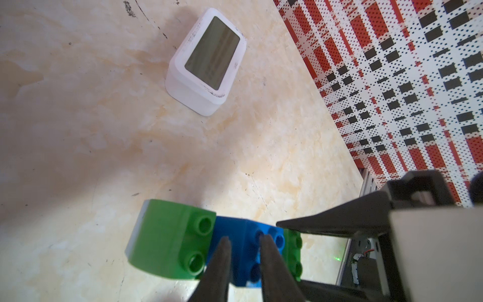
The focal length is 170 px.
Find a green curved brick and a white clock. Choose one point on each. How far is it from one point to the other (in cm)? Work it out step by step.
Green curved brick: at (168, 246), depth ≈ 8.5 cm
White clock: at (205, 62), depth ≈ 21.5 cm
Difference across the image ≈ 14.9 cm
Depth difference = 21.5 − 8.5 = 13.0 cm
Distance = √(difference across the image² + depth difference²) = √(14.9² + 13.0²) = 19.8 cm
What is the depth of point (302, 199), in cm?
33.8
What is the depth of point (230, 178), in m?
0.252
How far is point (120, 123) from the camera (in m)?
0.186
